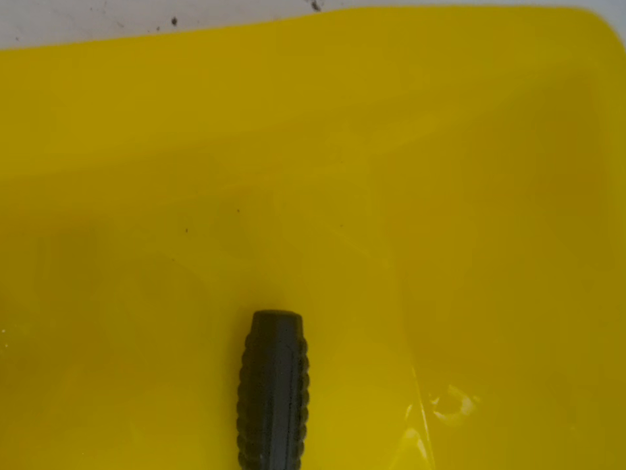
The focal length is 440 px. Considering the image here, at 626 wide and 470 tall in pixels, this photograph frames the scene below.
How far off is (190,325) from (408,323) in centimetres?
7.6

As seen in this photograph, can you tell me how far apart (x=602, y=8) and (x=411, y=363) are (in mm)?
170

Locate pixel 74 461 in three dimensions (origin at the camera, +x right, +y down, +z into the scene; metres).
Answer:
(-0.068, 0.060, 0.111)

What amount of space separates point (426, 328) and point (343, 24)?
0.10m

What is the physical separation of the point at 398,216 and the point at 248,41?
0.317ft

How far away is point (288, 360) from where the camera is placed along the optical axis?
0.13 meters

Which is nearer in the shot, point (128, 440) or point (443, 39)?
point (443, 39)

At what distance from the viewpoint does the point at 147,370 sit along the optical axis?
123mm

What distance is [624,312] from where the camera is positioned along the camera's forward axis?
0.11 meters

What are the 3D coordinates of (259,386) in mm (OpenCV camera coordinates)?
(-16, 40, 125)

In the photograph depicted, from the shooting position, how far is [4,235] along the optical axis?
105mm

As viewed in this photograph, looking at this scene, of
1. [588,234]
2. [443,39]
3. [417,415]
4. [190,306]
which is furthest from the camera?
[417,415]

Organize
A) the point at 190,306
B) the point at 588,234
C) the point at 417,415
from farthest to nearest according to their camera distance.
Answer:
the point at 417,415
the point at 190,306
the point at 588,234

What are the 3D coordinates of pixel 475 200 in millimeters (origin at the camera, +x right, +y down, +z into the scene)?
(39, -8, 129)

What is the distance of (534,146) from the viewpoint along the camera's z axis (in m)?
0.11

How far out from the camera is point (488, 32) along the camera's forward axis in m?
0.09

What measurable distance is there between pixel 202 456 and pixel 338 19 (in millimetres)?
116

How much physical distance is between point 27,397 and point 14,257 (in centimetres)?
3.7

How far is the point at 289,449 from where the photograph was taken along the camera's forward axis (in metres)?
0.13

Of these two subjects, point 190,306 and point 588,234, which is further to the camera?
point 190,306

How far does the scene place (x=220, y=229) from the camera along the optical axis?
136 millimetres

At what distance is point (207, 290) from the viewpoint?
13.3cm

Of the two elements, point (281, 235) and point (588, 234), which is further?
point (281, 235)
